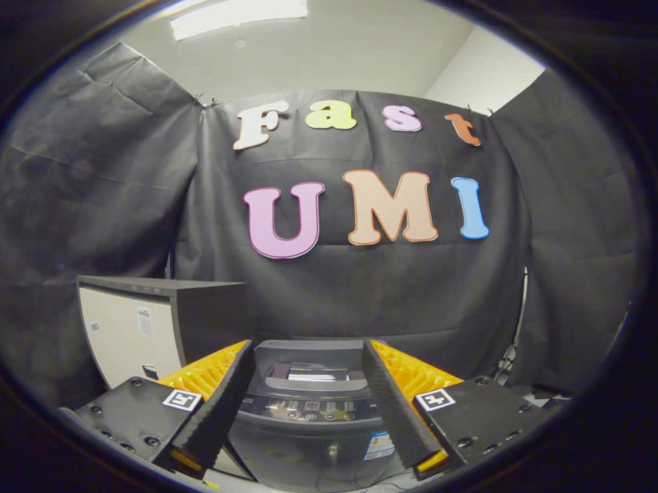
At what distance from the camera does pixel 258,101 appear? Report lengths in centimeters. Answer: about 88 centimeters
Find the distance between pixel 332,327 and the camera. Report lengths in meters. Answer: about 0.72 meters
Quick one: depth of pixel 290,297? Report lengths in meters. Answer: about 0.73 meters
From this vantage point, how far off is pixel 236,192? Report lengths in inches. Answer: about 31 inches
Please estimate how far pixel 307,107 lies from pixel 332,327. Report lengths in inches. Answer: about 42 inches
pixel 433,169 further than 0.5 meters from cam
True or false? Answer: true
